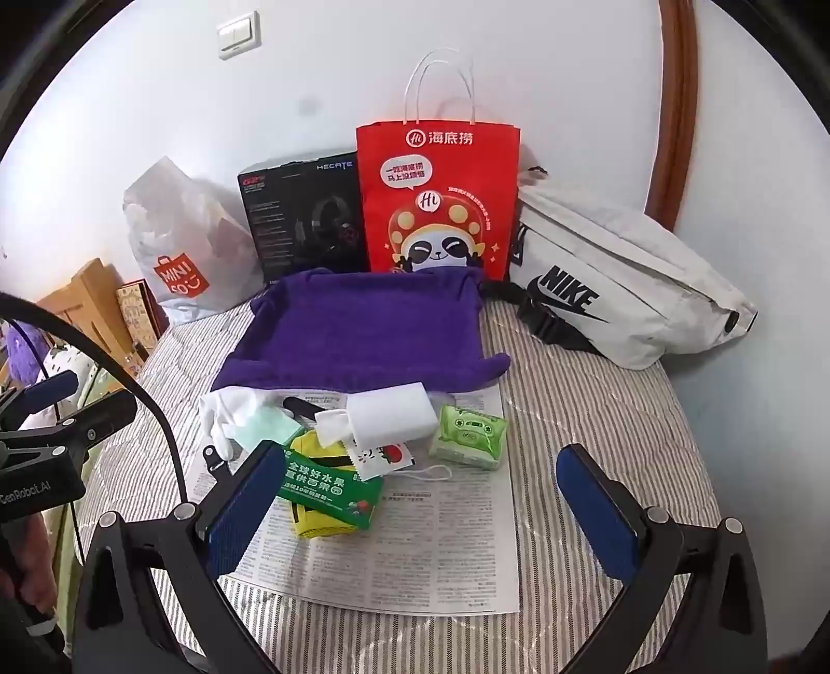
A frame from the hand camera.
After a horizontal flip of the picture, would the green packet at pixel (335, 492) sit further to the left or right than the green tissue pack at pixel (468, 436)? Return JSON. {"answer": "right"}
Reading the objects left to right like words in a sentence, does the green tissue pack come after or before the green packet at pixel (335, 492)? Return JSON. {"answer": "after"}
